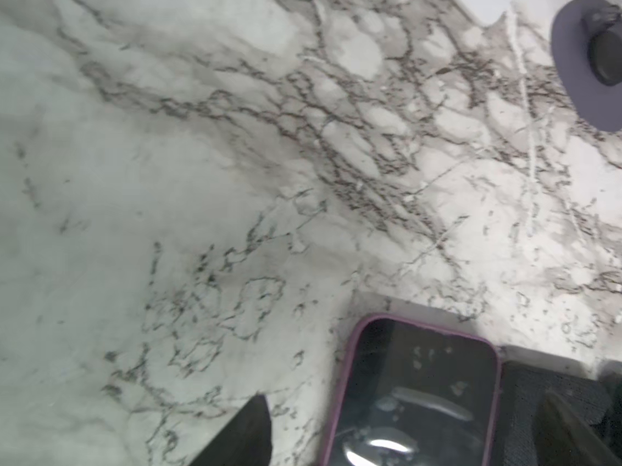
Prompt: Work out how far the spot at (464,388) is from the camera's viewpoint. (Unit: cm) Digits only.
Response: 15.3

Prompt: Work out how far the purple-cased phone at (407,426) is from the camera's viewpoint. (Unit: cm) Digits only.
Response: 14.9

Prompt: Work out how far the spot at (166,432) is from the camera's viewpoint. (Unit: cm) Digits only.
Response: 14.7

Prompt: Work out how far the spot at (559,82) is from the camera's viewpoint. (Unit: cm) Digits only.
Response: 18.6

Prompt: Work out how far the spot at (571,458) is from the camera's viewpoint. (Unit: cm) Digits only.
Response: 6.6

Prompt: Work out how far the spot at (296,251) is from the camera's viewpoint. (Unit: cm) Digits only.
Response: 15.7

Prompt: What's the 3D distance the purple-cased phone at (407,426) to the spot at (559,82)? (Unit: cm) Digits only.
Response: 19.3

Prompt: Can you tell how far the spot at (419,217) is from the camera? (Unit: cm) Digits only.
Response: 16.6

